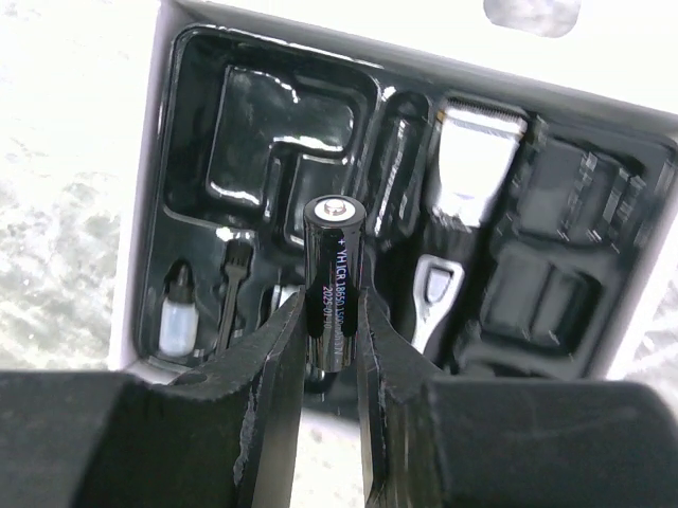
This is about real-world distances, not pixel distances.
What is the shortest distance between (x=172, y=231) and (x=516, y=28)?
0.200 m

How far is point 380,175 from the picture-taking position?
217 millimetres

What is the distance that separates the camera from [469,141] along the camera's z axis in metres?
0.214

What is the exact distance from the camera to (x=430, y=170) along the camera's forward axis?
0.707 ft

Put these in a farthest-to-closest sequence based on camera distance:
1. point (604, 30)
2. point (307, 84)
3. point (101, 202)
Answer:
1. point (101, 202)
2. point (307, 84)
3. point (604, 30)

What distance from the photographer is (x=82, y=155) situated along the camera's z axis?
27.9 centimetres

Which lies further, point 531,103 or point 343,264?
point 531,103

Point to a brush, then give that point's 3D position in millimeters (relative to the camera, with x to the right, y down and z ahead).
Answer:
[233, 291], at (-64, 22, 236)

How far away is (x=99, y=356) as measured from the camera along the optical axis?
1.039ft

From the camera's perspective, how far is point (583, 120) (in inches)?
7.71

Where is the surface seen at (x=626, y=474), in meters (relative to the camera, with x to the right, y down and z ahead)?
(0.020, 0.016, 0.029)

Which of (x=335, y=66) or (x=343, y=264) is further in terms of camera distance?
(x=335, y=66)

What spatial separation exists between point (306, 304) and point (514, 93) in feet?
0.462

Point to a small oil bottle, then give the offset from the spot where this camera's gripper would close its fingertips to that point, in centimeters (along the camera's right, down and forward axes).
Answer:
(175, 318), offset (-9.5, 2.0, 9.3)

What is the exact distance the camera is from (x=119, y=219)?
0.288m

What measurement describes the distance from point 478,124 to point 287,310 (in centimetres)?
14.8

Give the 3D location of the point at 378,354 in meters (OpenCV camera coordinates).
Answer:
(0.007, 0.022, 0.091)

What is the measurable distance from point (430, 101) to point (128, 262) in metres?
0.182

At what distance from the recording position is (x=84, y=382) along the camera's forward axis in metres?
0.034

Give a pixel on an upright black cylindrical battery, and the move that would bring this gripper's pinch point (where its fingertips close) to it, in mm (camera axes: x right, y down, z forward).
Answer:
(336, 254), offset (2, -18, -26)
